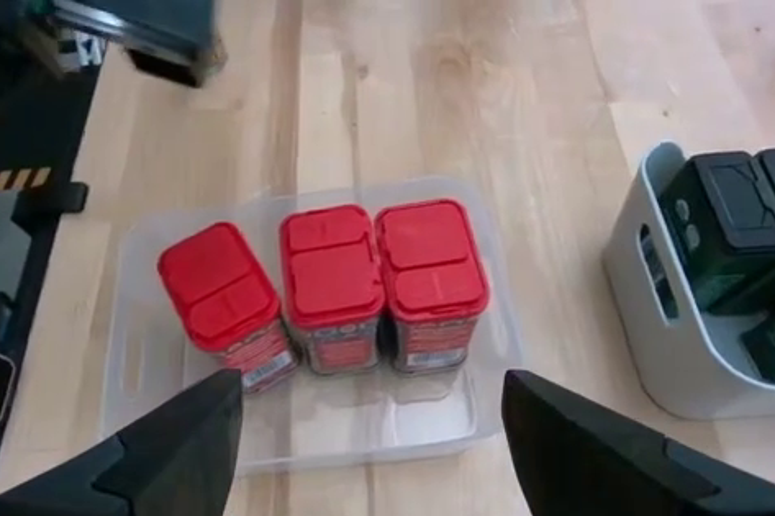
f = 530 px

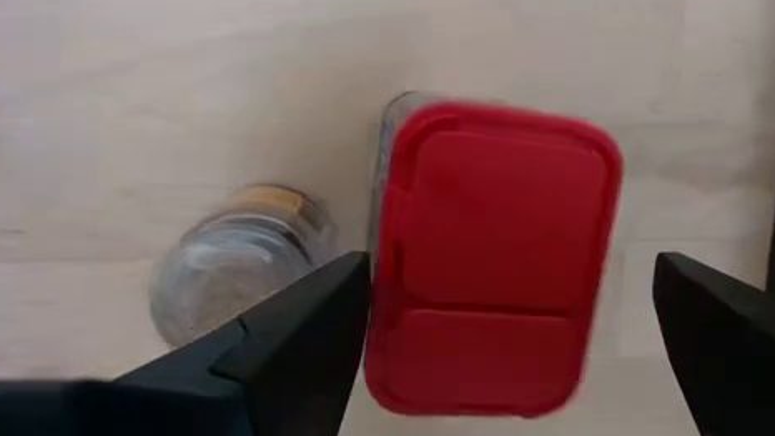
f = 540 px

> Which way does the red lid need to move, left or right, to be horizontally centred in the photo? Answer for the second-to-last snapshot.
Right.
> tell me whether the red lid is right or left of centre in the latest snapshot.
Right.
